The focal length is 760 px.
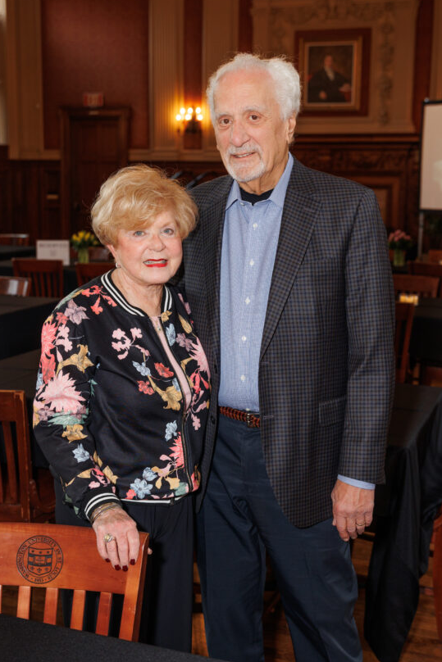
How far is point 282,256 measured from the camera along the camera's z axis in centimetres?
182

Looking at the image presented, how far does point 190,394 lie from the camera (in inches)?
72.9

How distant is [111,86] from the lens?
13.1 m

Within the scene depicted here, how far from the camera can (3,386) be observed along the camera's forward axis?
10.6ft

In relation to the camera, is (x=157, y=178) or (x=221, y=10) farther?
(x=221, y=10)

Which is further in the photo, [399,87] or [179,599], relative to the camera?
[399,87]

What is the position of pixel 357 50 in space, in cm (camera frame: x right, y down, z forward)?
(203, -417, 1148)

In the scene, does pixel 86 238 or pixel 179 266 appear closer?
pixel 179 266

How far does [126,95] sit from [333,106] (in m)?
3.59

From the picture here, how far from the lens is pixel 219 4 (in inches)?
473

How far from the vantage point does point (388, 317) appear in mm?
1804

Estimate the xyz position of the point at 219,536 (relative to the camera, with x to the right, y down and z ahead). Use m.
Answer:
(0.00, 0.56, 2.05)

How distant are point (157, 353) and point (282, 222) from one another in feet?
1.43

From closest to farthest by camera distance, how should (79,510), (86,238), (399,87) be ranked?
(79,510), (86,238), (399,87)

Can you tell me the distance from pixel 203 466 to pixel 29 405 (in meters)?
1.27

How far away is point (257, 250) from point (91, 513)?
760 millimetres

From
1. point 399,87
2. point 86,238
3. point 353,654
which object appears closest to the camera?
point 353,654

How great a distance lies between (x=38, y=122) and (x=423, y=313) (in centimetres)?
1009

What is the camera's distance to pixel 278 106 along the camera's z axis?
185 centimetres

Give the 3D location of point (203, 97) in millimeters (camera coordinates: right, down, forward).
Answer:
(-275, -3735, 12309)

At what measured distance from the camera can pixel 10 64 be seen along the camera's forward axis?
13323mm

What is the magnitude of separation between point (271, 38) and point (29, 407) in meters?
10.1

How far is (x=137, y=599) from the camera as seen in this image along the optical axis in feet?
4.59
